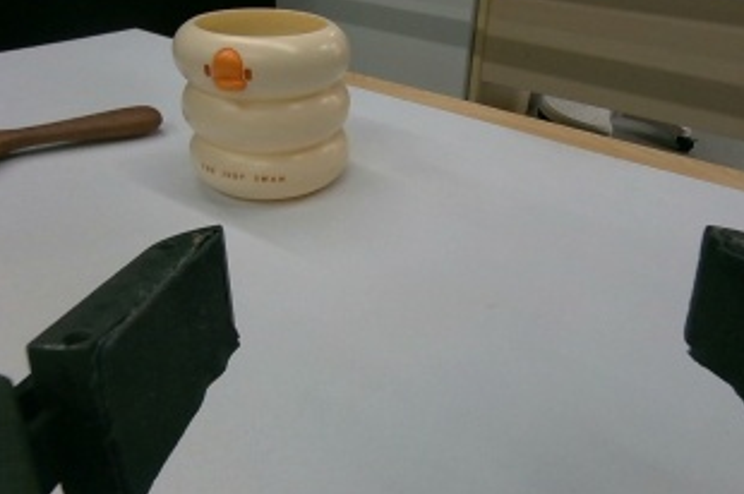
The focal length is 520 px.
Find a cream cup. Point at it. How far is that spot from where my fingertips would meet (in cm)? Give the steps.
Where the fingertips would meet: at (452, 245), depth ≈ 11.2 cm
Cream cup: at (262, 109), depth ≈ 29.0 cm
Ahead = object depth − fingertip depth = 29.0 − 11.2 = 17.8 cm
Right of the fingertips ≈ -9.1 cm
Down from the fingertips ≈ -6.6 cm
Distance = √(ahead² + right² + down²) = √(17.8² + (-9.1)² + (-6.6)²) = 21.1 cm
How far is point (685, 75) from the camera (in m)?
1.298
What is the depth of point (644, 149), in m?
0.488
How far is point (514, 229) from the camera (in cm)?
31.6
